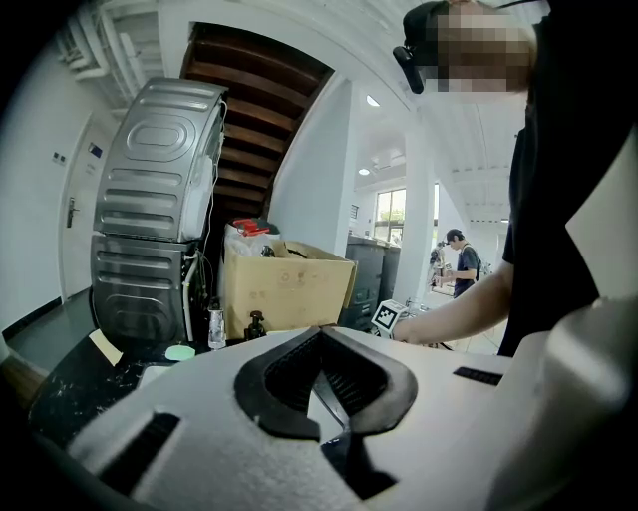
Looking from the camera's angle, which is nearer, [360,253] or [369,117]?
[360,253]

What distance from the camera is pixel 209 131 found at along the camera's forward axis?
529 mm

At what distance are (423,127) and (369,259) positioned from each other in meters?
1.581

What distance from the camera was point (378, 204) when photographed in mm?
5729

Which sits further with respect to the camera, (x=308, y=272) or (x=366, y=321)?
(x=366, y=321)

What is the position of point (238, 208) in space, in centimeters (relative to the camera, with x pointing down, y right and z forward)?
(-68.6, -124.1, 210.2)

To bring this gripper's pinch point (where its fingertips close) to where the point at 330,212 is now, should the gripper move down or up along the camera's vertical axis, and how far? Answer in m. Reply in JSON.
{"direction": "up", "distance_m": 0.325}

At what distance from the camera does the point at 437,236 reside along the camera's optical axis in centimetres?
465.9

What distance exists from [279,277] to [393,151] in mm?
5197

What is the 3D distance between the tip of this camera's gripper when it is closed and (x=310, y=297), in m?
0.516

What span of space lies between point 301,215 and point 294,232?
190 millimetres

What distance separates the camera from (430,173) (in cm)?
118.9

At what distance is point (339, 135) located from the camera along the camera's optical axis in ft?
3.151

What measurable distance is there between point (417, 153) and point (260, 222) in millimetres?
1742

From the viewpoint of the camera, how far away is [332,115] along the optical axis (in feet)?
3.480

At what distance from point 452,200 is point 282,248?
3767mm

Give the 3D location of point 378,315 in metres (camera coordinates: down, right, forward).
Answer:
(0.177, 0.164, 0.386)

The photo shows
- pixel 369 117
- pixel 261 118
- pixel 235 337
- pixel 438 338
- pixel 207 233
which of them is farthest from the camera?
pixel 369 117

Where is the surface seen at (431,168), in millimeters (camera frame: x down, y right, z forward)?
(-861, 1136, 1204)

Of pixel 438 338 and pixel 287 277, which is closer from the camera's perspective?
pixel 438 338

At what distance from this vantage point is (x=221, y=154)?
1.352m

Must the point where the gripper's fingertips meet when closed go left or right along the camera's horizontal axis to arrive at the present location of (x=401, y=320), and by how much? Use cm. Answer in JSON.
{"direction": "right", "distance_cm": 20.8}

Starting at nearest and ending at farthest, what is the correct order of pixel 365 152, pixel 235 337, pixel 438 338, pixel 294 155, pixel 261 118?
1. pixel 438 338
2. pixel 235 337
3. pixel 261 118
4. pixel 294 155
5. pixel 365 152

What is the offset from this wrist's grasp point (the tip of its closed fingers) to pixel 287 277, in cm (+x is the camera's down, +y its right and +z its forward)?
(3.8, -12.2, 41.8)

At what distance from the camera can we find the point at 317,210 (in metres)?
1.129

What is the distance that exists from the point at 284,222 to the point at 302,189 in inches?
18.93

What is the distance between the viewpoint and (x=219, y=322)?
13.72 inches
